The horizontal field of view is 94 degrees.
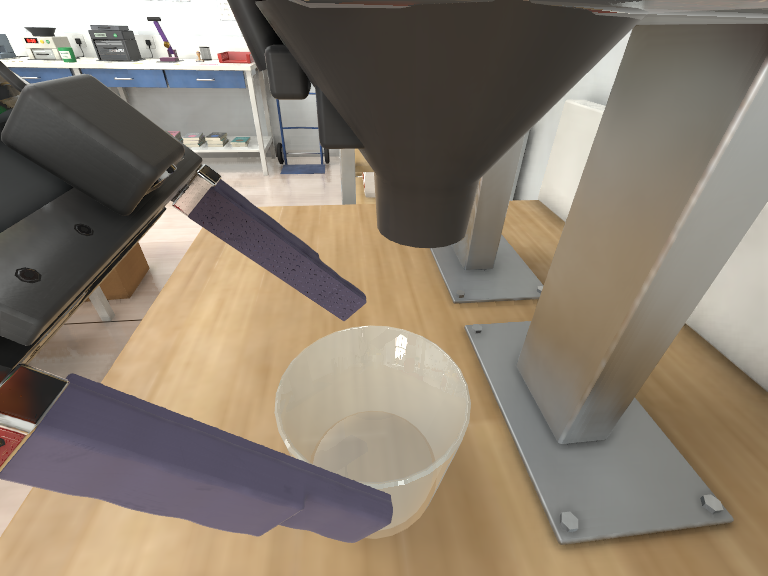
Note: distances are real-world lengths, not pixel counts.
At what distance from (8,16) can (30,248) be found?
15.166 ft

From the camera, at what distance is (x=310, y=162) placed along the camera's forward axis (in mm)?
3645

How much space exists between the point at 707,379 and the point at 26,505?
1.780 feet

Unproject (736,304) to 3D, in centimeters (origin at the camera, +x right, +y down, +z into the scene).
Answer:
(33.4, 1.6, 34.1)

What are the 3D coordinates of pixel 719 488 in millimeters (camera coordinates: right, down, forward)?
(235, 140, 252)

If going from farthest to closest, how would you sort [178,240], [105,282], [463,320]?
[178,240]
[105,282]
[463,320]

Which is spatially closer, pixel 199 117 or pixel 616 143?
pixel 616 143

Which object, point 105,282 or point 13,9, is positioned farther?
point 13,9

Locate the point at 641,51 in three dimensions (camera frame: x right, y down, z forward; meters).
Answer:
(0.128, -0.118, 0.179)

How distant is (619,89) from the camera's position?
7.65 inches

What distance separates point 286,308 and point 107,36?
3635mm

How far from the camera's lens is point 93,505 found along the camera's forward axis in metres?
0.234

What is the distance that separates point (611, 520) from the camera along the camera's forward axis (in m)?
0.229

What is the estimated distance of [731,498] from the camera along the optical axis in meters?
0.246

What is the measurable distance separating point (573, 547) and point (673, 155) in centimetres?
22.8

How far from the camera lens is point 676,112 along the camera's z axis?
0.533 ft

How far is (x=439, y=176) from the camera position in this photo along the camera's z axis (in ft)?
0.481

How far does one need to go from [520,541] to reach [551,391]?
0.103 metres

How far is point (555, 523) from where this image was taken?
22.7cm

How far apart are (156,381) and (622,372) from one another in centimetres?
36.2

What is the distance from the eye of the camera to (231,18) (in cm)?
306.4

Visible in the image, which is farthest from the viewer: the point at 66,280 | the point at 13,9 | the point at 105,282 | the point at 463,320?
the point at 13,9

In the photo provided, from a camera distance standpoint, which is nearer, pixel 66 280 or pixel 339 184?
pixel 66 280
